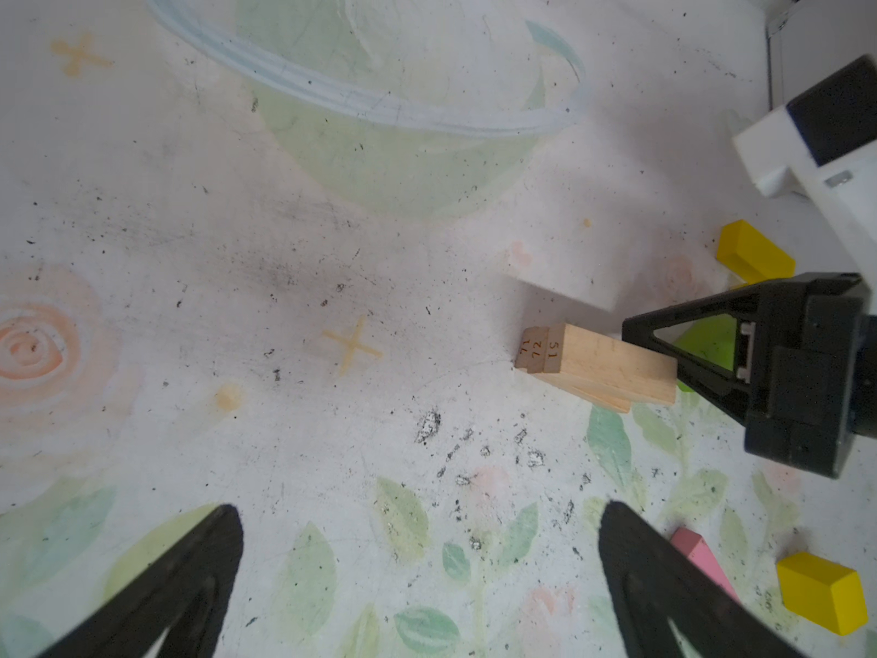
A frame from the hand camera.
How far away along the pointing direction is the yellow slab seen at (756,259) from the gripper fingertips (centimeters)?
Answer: 20.5 centimeters
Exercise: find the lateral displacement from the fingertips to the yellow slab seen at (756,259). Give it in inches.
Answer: right: 10.1 inches
